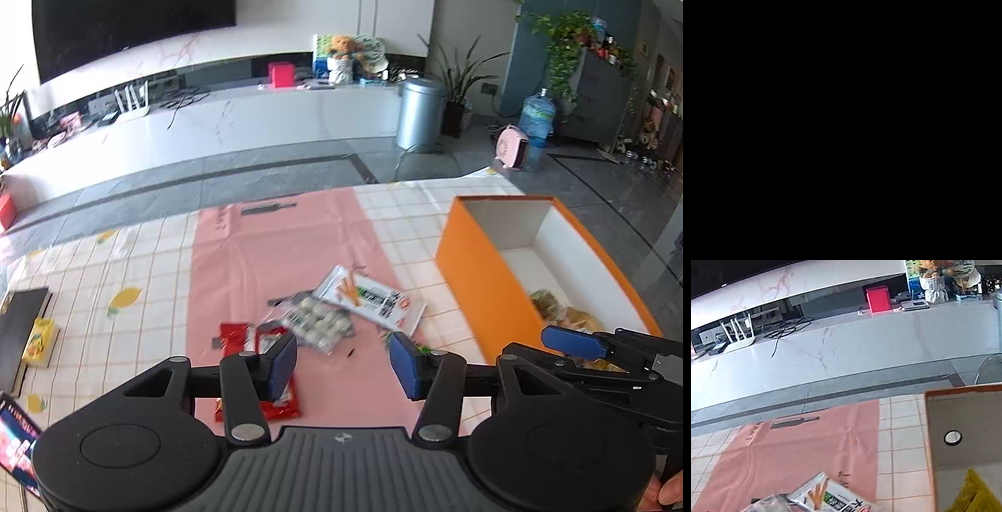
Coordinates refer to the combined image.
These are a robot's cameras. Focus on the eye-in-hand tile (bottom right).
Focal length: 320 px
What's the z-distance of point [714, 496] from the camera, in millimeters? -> Approx. 451 millimeters.
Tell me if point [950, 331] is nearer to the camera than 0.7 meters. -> No.
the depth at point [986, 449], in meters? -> Approx. 0.374 meters.
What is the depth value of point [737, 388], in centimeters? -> Approx. 186.7 centimeters.
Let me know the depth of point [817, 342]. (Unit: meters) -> Approx. 1.745 meters.
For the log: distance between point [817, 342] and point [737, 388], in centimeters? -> Approx. 56.6 centimeters.
